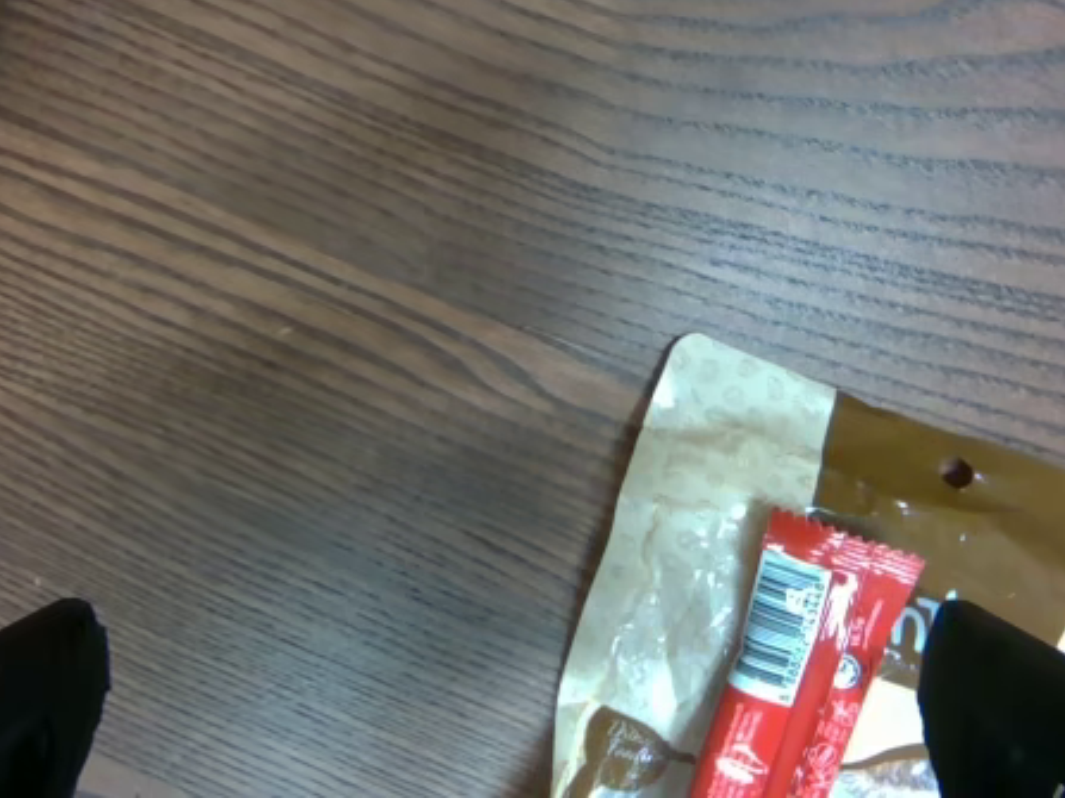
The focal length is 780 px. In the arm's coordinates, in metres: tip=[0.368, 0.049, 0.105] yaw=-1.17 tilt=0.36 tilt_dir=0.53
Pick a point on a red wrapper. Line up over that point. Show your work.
Red wrapper: at (830, 582)
Where the gripper would land: (521, 458)
Gap right in the picture: about 0.070 m
Gap up in the picture: about -0.019 m
Picture right, in the arm's axes = (cos(yaw), sin(yaw)) = (cos(-1.17), sin(-1.17)) = (0.390, -0.921)
Picture up, in the arm's axes = (-sin(yaw), cos(yaw)) = (0.921, 0.390)
Move = gap right * picture right + gap up * picture up = 0.070 * (0.390, -0.921) + (-0.019) * (0.921, 0.390) = (0.010, -0.072) m
Goal = tip + move = (0.368, 0.049) + (0.010, -0.072) = (0.378, -0.023) m
Distance to move = sqrt(0.010^2 + (-0.072)^2) = 0.073 m
Lined up already (within 0.02 m)? 0.073 >= 0.02, so no
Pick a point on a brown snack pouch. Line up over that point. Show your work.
Brown snack pouch: at (1037, 544)
Where the gripper would land: (521, 458)
Gap right in the picture: about 0.128 m
Gap up in the picture: about -0.016 m
Picture right, in the arm's axes = (cos(yaw), sin(yaw)) = (cos(-1.17), sin(-1.17)) = (0.390, -0.921)
Picture up, in the arm's axes = (-sin(yaw), cos(yaw)) = (0.921, 0.390)
Move = gap right * picture right + gap up * picture up = 0.128 * (0.390, -0.921) + (-0.016) * (0.921, 0.390) = (0.035, -0.124) m
Goal = tip + move = (0.368, 0.049) + (0.035, -0.124) = (0.403, -0.075) m
Distance to move = sqrt(0.035^2 + (-0.124)^2) = 0.129 m
Lined up already (within 0.02 m)? 0.129 >= 0.02, so no
